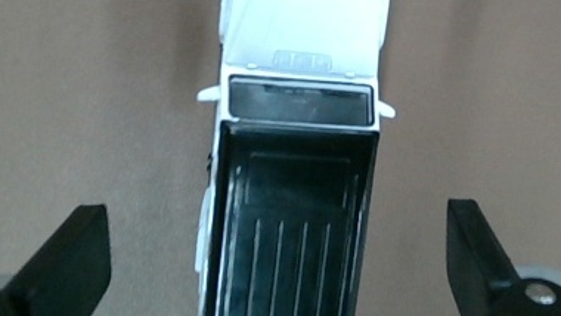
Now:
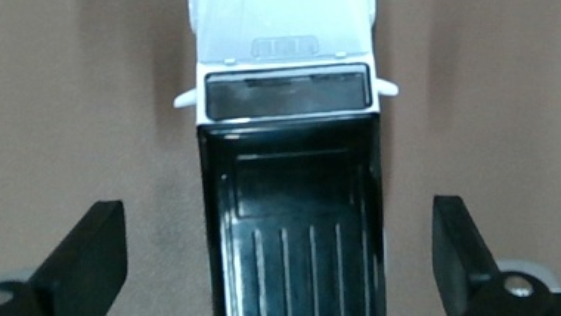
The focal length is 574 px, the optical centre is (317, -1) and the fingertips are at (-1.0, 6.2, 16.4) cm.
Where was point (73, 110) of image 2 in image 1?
[92, 81]
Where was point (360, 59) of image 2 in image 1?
[366, 81]
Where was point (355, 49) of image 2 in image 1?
[362, 72]
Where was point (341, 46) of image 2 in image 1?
[351, 68]
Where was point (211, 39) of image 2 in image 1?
[239, 44]
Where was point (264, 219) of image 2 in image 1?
[266, 210]
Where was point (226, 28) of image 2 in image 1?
[253, 37]
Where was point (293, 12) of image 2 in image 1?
[314, 29]
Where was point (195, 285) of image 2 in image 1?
[175, 259]
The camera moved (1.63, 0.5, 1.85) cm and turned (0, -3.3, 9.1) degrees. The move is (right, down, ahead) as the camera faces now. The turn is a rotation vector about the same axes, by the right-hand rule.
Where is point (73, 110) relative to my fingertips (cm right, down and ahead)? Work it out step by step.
Same point in image 1: (92, 81)
Lens distortion: small
Corrected for the turn = (92, 81) rotated by (0, 3.3, -9.1) degrees = (145, 111)
Shift in x = 145 - 73 = 72 px
Pixels from centre = 145 - 317 = -172 px
Depth = (focal length × move right - pixels from centre × move ahead) / shift = (574 × 1.63 - (-172) × 1.85) / 72 = (935.62 - (-318.2)) / 72 = 1253.82 / 72 = 17.4 cm
Right of the camera = (x - centre x) × depth / focal length = (73 - 317) × 17.4 / 574 = -7.4 cm
Down from the camera = (y - centre y) × depth / focal length = (110 - (-1)) × 17.4 / 574 = 3.4 cm
From the fingertips = (right, down, depth) - fingertips = (-7.4, 3.4, 17.4) - (-1.0, 6.2, 16.4) = (-6.4, -2.8, 1.0) cm
Between the fingers? no
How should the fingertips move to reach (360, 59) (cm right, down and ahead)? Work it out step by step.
Same point in image 1: (366, 81)
Lens distortion: small
Corrected for the turn = (366, 81) rotated by (0, 3.3, -9.1) degrees = (412, 70)
Shift in x = 412 - 360 = 52 px
Pixels from centre = 412 - 317 = 95 px
Depth = (focal length × move right - pixels from centre × move ahead) / shift = (574 × 1.63 - 95 × 1.85) / 52 = (935.62 - 175.75) / 52 = 759.87 / 52 = 14.6 cm
Right of the camera = (x - centre x) × depth / focal length = (360 - 317) × 14.6 / 574 = 1.1 cm
Down from the camera = (y - centre y) × depth / focal length = (59 - (-1)) × 14.6 / 574 = 1.5 cm
From the fingertips = (right, down, depth) - fingertips = (1.1, 1.5, 14.6) - (-1.0, 6.2, 16.4) = (2.1, -4.7, -1.8) cm
Between the fingers? no
